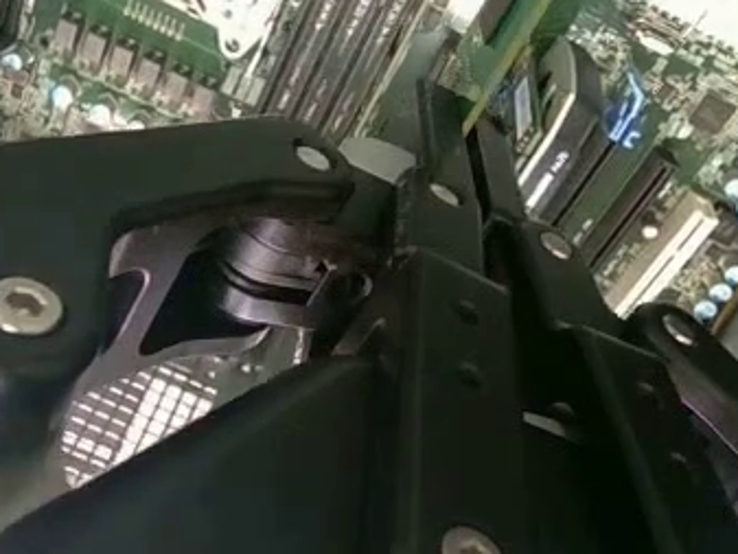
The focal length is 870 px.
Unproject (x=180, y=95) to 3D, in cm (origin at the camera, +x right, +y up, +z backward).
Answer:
(-6.7, 6.5, -30.5)

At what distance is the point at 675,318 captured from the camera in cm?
12.5

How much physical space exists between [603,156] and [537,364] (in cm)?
20.0

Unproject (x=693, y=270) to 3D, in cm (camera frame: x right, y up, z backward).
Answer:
(12.0, 0.3, -31.9)

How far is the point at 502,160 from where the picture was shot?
0.145m

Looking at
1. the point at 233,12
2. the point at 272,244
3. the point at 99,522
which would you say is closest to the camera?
the point at 99,522

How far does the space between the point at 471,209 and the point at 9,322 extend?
0.070m

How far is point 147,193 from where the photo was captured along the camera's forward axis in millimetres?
91

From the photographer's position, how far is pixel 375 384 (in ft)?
0.285

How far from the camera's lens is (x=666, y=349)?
11.6 centimetres

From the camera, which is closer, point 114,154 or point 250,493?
point 250,493

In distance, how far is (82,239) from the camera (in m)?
0.081

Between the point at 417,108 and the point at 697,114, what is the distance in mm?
169

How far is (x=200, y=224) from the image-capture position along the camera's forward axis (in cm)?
9.7

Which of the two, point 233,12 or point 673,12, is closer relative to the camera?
point 673,12

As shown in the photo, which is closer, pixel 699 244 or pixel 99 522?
pixel 99 522

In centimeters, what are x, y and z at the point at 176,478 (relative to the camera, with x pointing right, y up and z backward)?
(-1.5, -1.5, -6.9)

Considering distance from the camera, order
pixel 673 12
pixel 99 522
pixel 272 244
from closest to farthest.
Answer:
1. pixel 99 522
2. pixel 272 244
3. pixel 673 12

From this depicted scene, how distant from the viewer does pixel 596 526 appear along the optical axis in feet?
0.276

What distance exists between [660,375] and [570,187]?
8.31 inches

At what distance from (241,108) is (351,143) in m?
0.184

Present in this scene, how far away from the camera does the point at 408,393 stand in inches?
3.11

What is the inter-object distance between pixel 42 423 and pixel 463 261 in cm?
5.6
